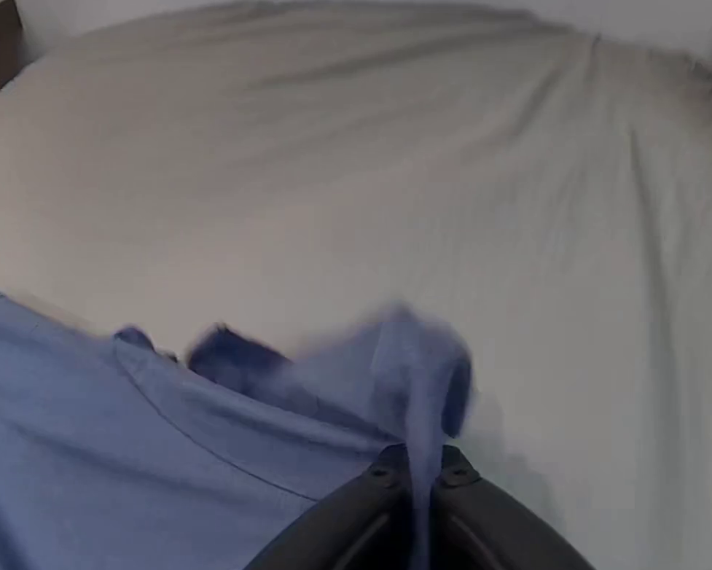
* **depth reading for the spot at pixel x=208, y=232:** 389 millimeters.
* **the spot at pixel x=215, y=302 z distance from camera:** 339 millimeters.
* **sensor-to-spot at pixel x=453, y=219 distance:** 377 millimeters.
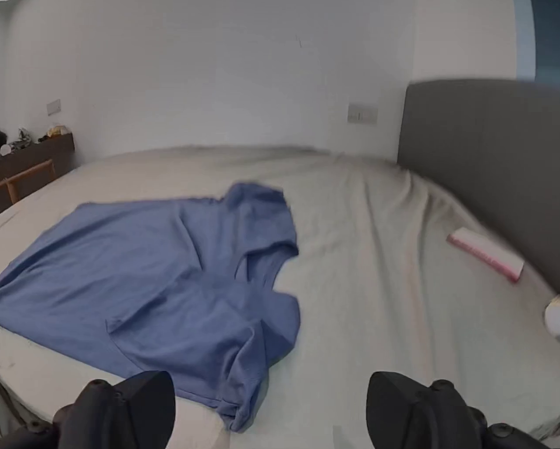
* **depth reading for the spot at pixel x=126, y=114:** 1352 millimeters.
* **the spot at pixel x=402, y=135 z distance from camera:** 1317 millimeters.
* **sensor-to-spot at pixel x=117, y=346 distance:** 226 millimeters.
